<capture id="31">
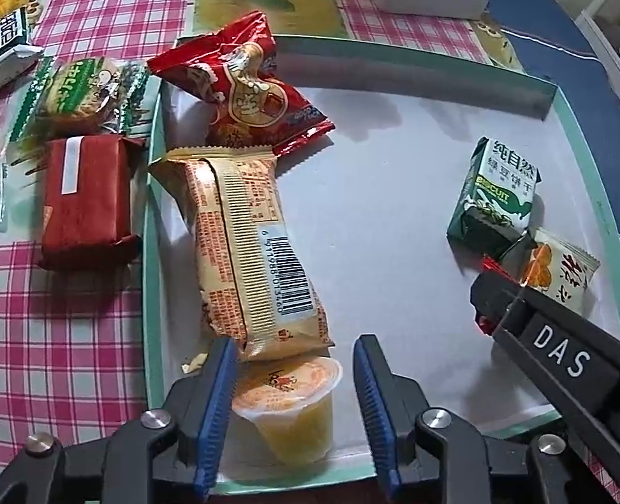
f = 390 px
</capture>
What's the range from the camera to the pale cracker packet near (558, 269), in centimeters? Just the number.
20.2
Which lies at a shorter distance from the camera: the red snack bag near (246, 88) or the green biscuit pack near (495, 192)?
red snack bag
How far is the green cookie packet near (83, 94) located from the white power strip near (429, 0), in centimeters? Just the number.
28.1
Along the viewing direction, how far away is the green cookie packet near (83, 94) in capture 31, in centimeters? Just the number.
18.1
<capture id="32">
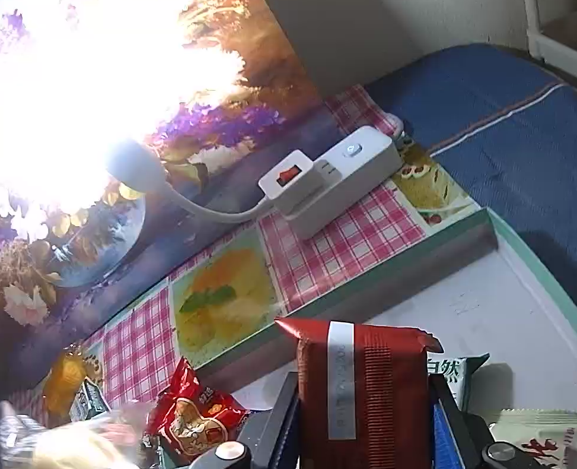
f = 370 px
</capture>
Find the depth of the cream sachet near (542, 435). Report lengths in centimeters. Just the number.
12.9
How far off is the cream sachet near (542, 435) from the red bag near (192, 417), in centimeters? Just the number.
21.9
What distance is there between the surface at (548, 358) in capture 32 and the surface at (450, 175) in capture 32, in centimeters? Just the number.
17.2
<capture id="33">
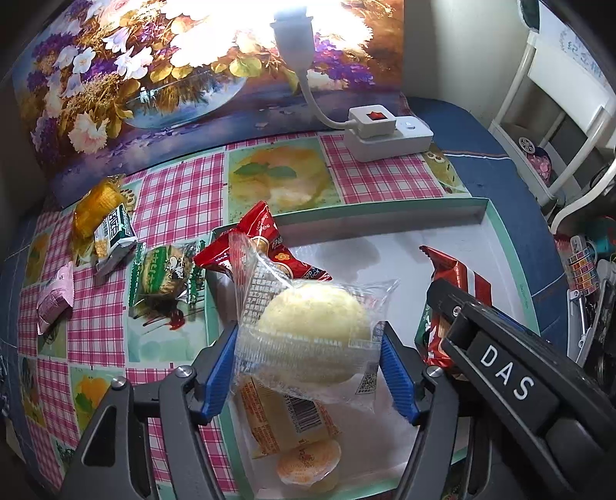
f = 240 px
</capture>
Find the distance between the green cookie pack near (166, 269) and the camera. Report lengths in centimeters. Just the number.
18.3
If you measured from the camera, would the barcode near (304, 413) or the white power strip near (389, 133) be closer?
barcode
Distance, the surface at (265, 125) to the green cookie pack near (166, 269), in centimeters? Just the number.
21.0
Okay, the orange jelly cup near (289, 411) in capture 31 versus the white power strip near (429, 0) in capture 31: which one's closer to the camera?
orange jelly cup
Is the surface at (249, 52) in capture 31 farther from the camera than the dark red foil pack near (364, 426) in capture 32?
yes
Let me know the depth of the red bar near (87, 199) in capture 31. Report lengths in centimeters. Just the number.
16.0
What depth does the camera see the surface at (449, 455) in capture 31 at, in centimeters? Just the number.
6.7
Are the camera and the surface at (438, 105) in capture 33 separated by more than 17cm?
yes
